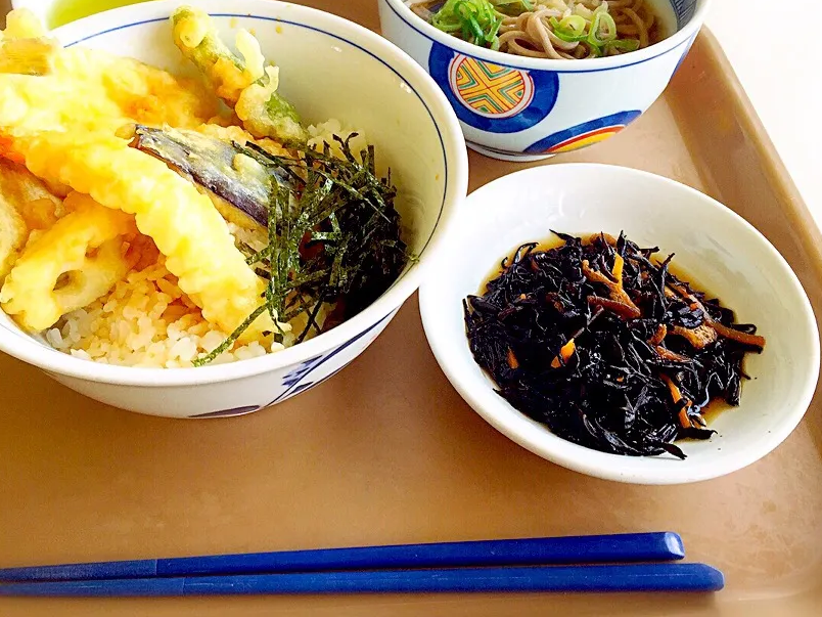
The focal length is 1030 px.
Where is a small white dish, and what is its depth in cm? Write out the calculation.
Pixel: (646, 225)
Edge pixels: (453, 234), (815, 382)
Apparent size = √((815 - 453)² + (382 - 234)²) = 391 px
Real size ≈ 13.4 cm
Depth = focal length × real size / apparent size = 1030 × 13.4 / 391 = 35.3 cm
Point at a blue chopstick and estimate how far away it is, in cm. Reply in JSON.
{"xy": [394, 583], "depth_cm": 28.2}
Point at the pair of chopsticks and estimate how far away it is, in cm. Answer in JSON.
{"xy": [382, 568], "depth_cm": 28.9}
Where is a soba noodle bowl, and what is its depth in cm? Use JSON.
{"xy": [534, 5], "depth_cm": 41.0}
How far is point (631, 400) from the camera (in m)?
0.32
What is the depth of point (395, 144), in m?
0.33
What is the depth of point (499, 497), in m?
0.30
